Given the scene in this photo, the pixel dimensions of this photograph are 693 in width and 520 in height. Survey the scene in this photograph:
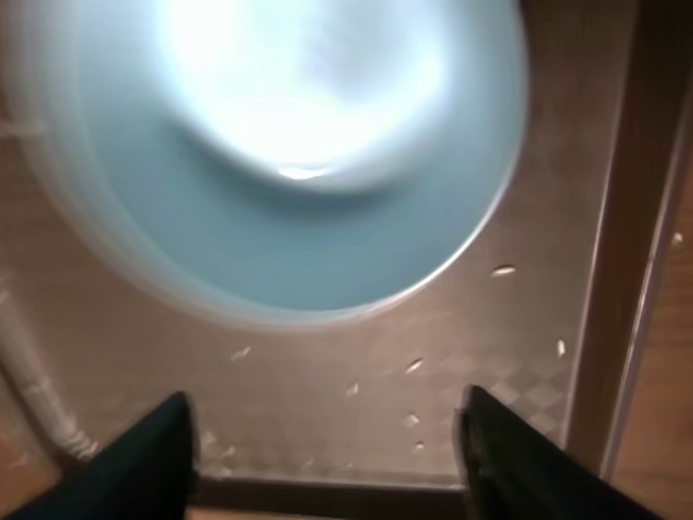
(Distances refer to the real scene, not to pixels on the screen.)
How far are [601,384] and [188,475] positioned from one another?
0.592 feet

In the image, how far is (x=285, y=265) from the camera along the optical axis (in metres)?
0.195

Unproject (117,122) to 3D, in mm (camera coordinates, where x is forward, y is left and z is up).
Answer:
(173, 87, 53)

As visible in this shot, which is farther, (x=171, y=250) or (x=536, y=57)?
(x=171, y=250)

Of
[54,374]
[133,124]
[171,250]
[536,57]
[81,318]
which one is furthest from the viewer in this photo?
[54,374]

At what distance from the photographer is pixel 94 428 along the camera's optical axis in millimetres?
266

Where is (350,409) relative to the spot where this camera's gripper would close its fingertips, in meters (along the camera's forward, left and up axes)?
(0.135, -0.007, -0.039)

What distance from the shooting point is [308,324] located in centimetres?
20.9

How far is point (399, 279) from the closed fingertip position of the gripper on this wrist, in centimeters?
10.4

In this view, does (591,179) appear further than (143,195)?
No

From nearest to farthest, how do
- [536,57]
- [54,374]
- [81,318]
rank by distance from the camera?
[536,57], [81,318], [54,374]

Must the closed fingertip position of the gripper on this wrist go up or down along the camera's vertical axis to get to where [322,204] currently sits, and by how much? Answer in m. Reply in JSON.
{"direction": "up", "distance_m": 0.056}

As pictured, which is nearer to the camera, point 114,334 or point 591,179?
point 591,179

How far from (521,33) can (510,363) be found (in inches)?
5.07

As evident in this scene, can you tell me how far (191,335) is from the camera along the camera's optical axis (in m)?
0.221

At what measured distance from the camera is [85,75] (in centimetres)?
16.6

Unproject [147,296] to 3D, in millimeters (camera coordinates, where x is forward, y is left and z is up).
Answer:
(213, 93, -17)

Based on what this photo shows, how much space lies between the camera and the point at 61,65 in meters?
0.166

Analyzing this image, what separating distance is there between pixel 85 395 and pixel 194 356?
3.15 inches

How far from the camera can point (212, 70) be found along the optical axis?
161 millimetres

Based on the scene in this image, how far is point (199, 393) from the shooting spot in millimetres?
238

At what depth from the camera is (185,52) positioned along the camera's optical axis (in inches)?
6.25

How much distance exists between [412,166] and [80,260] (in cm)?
15.5

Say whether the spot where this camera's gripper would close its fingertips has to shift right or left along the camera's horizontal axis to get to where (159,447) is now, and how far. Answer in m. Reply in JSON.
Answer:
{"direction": "left", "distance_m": 0.024}

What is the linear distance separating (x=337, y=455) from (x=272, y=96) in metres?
0.183

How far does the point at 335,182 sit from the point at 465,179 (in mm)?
47

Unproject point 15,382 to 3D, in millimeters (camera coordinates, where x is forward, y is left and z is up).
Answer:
(254, 189, -70)
